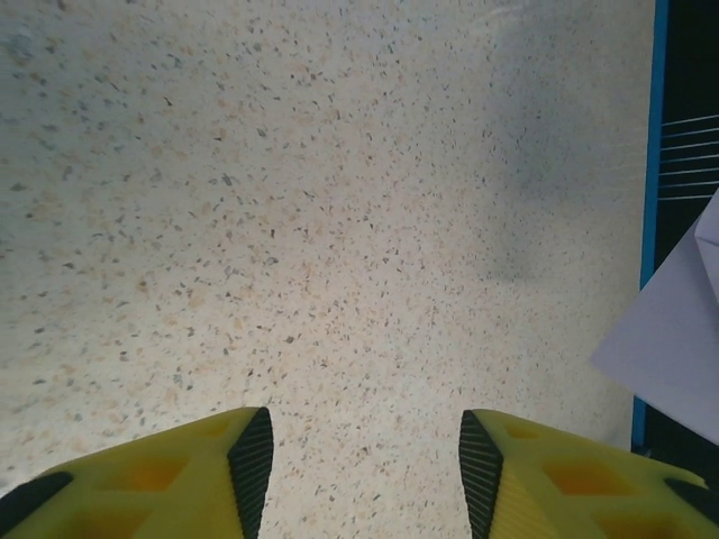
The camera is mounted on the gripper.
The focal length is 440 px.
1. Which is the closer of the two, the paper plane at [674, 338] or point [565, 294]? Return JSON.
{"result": "paper plane at [674, 338]"}
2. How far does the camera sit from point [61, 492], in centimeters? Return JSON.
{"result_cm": 5.8}
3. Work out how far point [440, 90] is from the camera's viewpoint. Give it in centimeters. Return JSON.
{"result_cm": 26.6}
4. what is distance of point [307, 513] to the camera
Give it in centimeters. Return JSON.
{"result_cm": 20.7}
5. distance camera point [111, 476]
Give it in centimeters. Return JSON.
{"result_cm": 6.3}
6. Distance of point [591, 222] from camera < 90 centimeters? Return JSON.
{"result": true}
